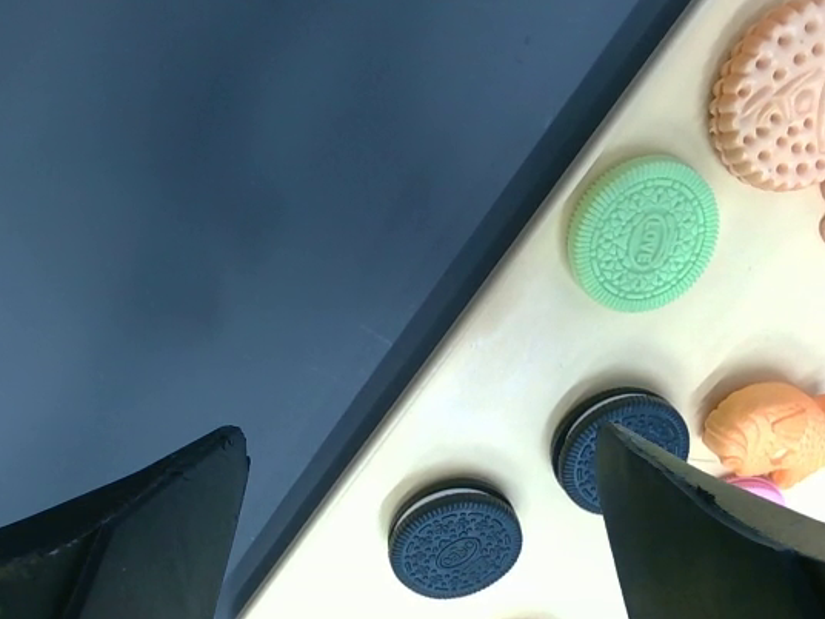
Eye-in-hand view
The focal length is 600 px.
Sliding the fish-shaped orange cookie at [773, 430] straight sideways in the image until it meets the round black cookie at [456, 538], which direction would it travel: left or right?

left

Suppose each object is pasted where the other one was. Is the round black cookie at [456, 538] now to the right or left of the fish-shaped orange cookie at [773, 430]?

right

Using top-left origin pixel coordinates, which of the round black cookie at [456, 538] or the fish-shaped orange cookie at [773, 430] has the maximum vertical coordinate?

the round black cookie

